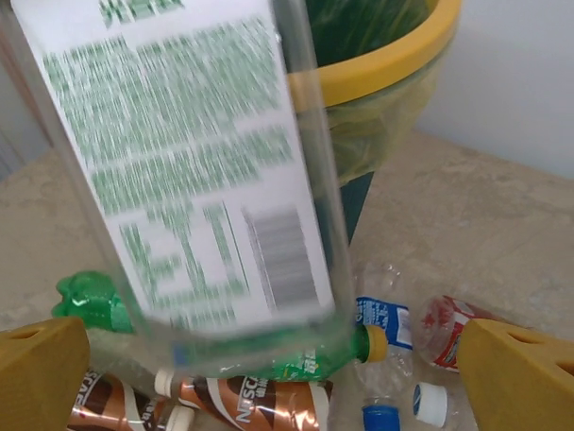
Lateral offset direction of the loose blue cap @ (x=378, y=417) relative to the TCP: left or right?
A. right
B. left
A. right

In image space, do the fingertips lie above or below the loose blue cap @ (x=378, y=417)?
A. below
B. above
B. above

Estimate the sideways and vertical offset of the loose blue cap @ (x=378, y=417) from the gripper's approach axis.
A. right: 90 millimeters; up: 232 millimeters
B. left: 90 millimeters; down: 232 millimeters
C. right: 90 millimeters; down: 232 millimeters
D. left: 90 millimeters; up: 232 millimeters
C. right: 90 millimeters; down: 232 millimeters

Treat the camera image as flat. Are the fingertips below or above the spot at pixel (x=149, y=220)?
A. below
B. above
A. below

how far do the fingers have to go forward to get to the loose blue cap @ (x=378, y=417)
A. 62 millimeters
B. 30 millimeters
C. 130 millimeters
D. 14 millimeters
C. 130 millimeters

